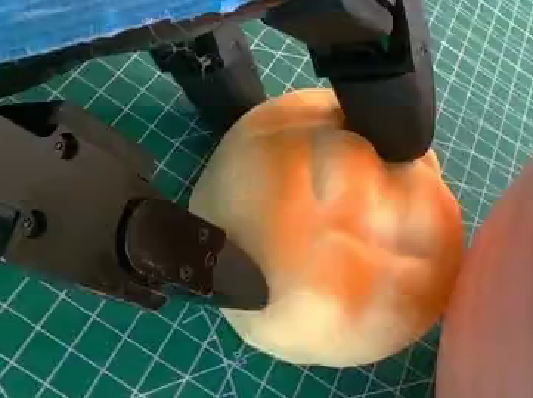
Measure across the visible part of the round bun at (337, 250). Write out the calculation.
Actual span ≈ 7.3 cm
Edges: (288, 95), (373, 360)
Apparent span = sqrt((373 - 288)^2 + (360 - 95)^2) = 278 px
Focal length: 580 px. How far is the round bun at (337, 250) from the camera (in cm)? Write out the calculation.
Distance = focal length * actual span / apparent span = 580 * 7.3 / 278 = 15.2 cm
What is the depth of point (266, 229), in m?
0.139
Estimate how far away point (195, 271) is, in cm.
11.5
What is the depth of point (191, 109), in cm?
19.2
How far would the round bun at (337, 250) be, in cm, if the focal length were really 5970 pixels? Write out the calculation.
Distance = focal length * actual span / apparent span = 5970 * 7.3 / 278 = 156.8 cm
